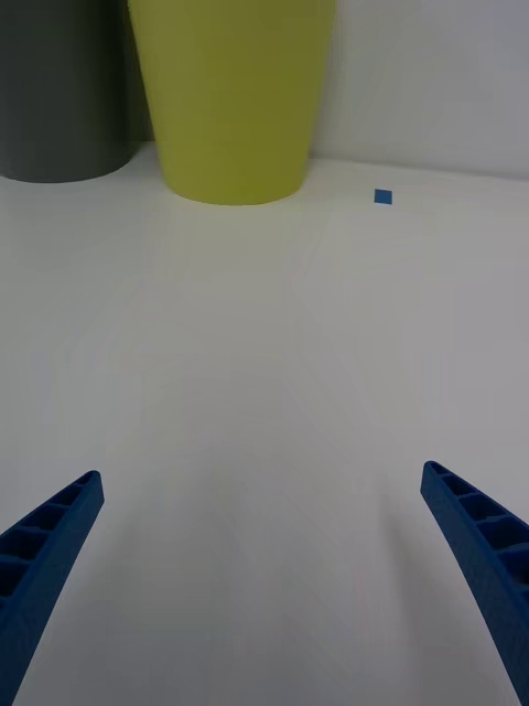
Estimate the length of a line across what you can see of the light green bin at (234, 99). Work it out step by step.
True span: about 16.4 cm
Edge pixels: (148, 102), (319, 102)
Apparent span = 319 - 148 = 171 px
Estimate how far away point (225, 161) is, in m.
0.407
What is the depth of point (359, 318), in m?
0.309
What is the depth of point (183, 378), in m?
0.257
